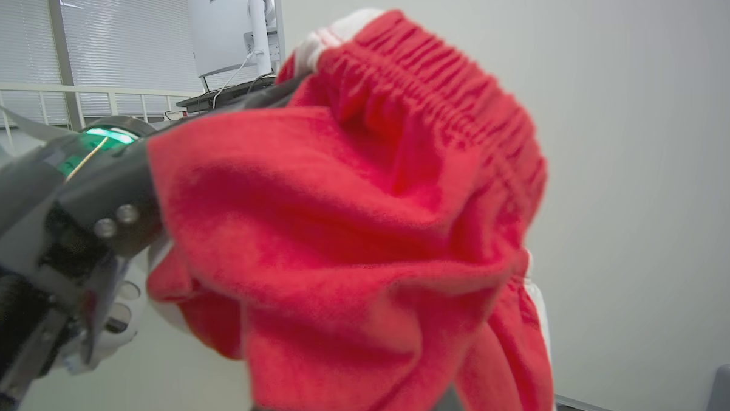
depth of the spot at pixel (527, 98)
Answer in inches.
21.5in.
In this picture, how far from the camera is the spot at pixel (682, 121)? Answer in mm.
441mm.
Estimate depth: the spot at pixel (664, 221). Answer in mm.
479mm.
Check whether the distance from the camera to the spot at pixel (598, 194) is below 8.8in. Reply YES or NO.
NO.
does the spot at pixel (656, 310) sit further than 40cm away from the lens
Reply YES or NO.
YES.
